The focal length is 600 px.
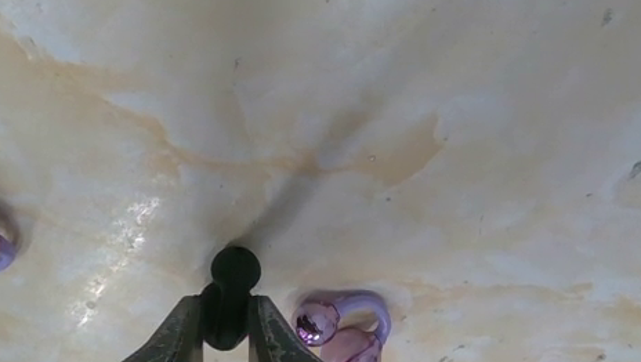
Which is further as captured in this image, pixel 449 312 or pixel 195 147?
pixel 449 312

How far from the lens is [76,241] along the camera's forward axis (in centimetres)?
14.4

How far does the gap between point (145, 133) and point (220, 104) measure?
0.018 metres

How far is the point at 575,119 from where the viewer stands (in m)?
0.139

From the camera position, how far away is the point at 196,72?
0.119 meters

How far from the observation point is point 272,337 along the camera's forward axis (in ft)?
0.347

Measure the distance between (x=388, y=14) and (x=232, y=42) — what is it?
0.098ft

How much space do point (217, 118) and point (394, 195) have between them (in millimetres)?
47

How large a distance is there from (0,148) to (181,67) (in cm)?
4.5

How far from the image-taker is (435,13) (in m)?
0.118

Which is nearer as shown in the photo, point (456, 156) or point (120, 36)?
point (120, 36)

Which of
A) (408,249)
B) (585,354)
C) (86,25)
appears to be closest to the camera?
(86,25)

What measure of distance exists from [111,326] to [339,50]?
0.346ft

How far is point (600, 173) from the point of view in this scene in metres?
0.151

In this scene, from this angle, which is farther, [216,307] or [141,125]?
[216,307]

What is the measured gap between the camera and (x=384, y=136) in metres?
0.135

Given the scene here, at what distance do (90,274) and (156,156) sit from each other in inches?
1.78

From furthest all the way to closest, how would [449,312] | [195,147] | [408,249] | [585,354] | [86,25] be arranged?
[585,354] → [449,312] → [408,249] → [195,147] → [86,25]

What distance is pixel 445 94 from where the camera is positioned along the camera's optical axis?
0.130m

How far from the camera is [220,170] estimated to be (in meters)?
0.136

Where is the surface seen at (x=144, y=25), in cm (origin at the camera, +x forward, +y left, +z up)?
(11.1, 3.3, 2.9)

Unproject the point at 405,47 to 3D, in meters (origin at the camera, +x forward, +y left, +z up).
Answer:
(0.122, -0.016, 0.026)

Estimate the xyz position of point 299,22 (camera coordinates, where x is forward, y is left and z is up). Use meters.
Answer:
(0.115, 0.004, 0.030)
